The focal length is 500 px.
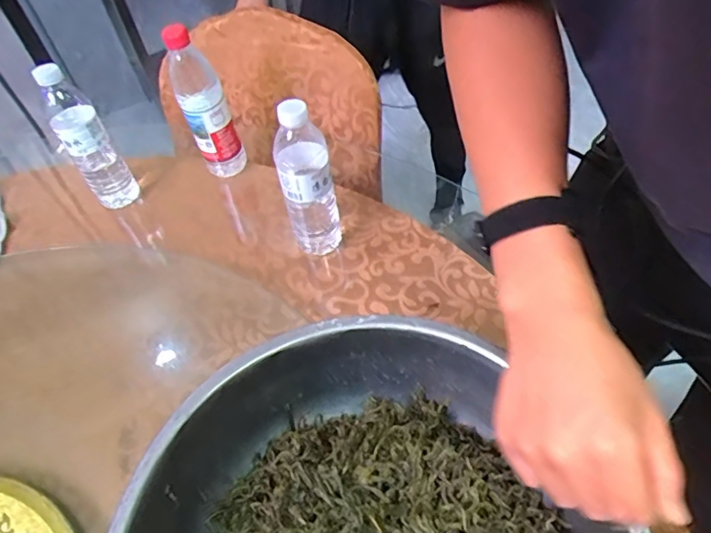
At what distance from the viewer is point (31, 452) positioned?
0.54m

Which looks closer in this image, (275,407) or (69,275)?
(275,407)

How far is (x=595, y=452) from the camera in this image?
0.891 ft

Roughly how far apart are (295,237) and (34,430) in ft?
1.25

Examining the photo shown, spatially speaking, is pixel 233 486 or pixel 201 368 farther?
pixel 201 368

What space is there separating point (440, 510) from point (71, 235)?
717mm

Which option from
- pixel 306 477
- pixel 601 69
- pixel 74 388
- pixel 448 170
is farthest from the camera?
pixel 448 170

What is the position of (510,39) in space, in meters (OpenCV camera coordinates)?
(0.102, -0.149, 0.328)

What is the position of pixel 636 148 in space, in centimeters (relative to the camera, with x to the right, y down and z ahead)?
(17.3, -7.3, 30.9)

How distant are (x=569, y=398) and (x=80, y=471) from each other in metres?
0.50

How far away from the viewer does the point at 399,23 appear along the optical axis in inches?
40.87

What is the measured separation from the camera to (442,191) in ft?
5.08

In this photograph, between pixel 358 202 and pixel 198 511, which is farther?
pixel 358 202

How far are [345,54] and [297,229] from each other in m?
0.29

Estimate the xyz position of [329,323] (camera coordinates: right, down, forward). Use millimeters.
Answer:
(-22, 49, 430)

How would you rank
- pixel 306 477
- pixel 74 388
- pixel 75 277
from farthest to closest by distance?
pixel 75 277
pixel 74 388
pixel 306 477

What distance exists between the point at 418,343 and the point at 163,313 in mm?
365

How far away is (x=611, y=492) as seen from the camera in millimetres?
280

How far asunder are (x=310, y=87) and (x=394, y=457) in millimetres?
599

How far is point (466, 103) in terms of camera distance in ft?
1.17

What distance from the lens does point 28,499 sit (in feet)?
1.60

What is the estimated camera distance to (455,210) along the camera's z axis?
1.58m

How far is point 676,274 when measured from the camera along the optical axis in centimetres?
45.3
